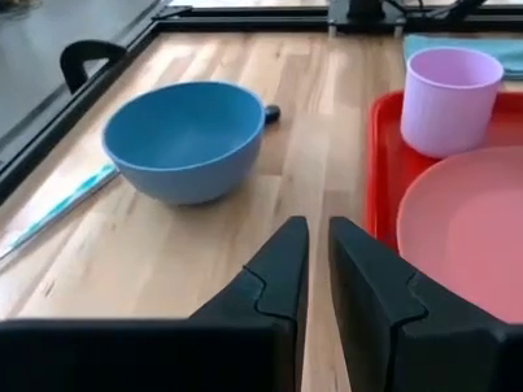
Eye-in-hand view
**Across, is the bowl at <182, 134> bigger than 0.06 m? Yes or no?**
Yes.

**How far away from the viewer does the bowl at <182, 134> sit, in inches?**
~18.1 in.

